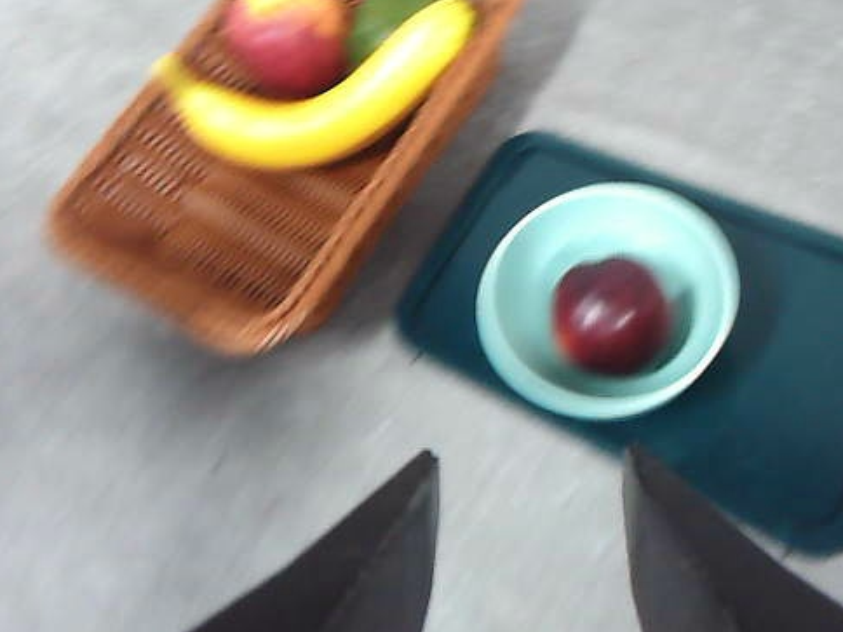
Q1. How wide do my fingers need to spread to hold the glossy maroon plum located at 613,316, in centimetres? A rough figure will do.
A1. Best guess: 6 centimetres.

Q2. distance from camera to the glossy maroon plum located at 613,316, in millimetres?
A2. It's 363 millimetres away.

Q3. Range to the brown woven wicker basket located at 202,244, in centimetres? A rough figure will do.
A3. It's roughly 49 centimetres from the lens.

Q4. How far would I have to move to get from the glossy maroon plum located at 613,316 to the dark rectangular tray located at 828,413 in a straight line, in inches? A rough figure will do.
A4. Looks like 5 inches.

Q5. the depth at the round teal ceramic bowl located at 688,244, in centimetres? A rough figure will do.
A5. Estimated at 39 centimetres.

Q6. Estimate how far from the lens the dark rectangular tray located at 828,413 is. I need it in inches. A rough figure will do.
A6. 15 inches, roughly.

